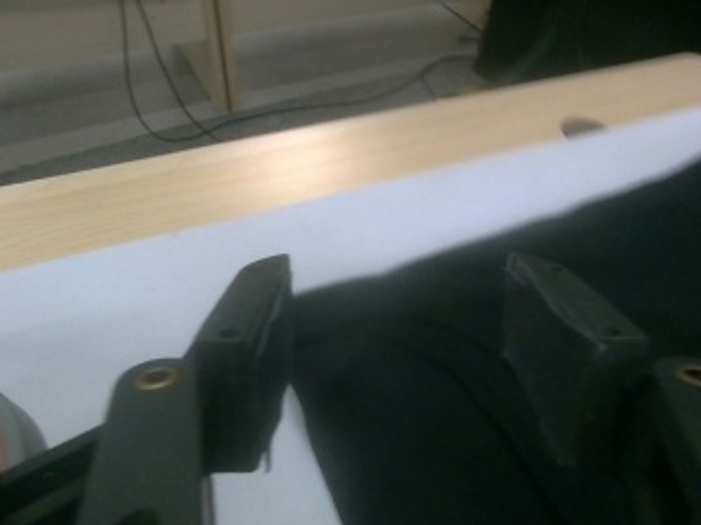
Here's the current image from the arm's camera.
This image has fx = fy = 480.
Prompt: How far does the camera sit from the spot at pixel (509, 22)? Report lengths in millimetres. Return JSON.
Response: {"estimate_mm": 1366}

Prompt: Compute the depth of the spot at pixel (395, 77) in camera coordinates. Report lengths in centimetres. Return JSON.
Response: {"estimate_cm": 168.8}

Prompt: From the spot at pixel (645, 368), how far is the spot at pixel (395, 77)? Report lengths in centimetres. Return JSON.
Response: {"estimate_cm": 176.0}

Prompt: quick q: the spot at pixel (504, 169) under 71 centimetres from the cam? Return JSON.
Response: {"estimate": true}

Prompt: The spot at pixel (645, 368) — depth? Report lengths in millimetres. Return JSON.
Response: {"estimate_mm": 66}

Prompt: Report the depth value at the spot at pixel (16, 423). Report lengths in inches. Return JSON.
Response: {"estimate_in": 4.6}

